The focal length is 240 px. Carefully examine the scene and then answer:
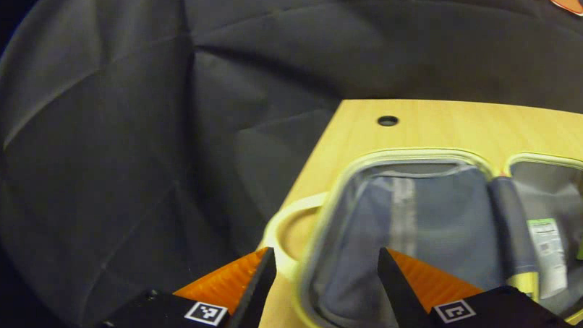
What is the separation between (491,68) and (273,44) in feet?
2.013

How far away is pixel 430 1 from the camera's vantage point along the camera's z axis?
0.322 meters

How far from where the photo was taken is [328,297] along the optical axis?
0.660 ft

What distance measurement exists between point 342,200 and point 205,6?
712mm

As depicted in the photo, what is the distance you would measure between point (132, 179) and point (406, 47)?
0.810 meters

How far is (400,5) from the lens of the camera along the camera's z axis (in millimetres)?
363

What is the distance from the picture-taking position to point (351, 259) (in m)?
0.234

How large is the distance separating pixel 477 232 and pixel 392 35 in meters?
0.518

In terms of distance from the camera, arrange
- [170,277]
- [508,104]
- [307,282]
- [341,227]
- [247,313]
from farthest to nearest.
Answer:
[170,277] > [508,104] > [341,227] > [307,282] > [247,313]

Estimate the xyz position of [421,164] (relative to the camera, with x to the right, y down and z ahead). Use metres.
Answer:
(0.205, 0.003, 0.323)

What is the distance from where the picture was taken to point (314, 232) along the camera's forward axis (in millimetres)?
259

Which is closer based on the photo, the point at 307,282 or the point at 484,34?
the point at 307,282

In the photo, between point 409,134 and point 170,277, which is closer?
point 409,134

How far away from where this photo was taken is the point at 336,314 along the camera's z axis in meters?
0.180

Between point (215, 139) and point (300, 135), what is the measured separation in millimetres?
278

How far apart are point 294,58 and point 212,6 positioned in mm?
331

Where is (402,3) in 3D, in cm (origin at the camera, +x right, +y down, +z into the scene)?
(23.9, -42.1, 35.8)

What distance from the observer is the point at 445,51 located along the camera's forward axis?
16.14 inches

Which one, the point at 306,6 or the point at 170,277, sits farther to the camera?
the point at 170,277

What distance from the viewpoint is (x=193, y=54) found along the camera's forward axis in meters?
0.605

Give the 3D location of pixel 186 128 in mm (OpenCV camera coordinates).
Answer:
(-329, -117, 651)

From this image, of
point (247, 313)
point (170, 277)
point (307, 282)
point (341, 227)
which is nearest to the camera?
point (247, 313)

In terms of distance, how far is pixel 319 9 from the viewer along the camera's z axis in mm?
442
